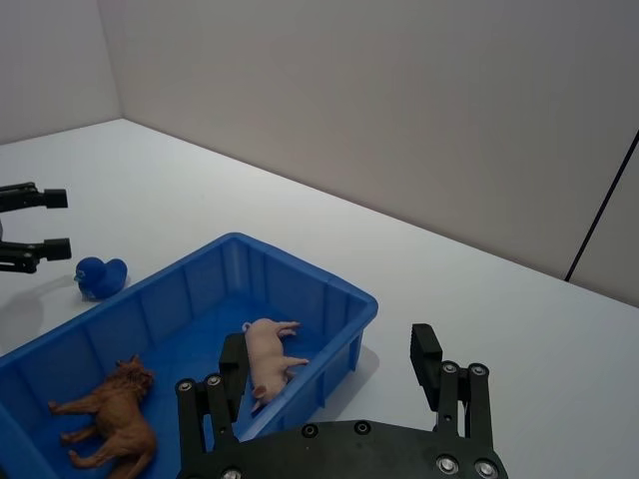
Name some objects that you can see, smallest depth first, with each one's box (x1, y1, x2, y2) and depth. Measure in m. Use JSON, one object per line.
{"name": "brown toy lion", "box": [48, 355, 157, 479], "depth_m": 0.281}
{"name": "pink toy pig", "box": [243, 318, 309, 411], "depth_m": 0.316}
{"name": "blue plastic bin", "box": [0, 234, 377, 479], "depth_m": 0.376}
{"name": "blue rubber duck", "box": [74, 256, 128, 300], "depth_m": 0.406}

